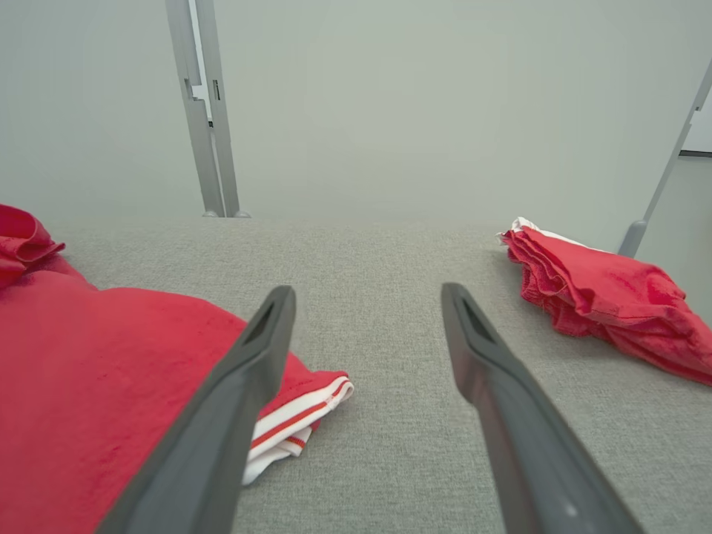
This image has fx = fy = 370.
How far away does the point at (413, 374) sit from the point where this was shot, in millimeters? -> approximately 252 millimeters
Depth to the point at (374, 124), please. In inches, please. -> approximately 28.8 inches
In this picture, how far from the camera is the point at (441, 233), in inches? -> approximately 17.7 inches
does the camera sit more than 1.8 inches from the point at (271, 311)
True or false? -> true
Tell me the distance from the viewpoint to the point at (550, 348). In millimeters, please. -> approximately 281 millimeters
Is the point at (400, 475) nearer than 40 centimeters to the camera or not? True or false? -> true
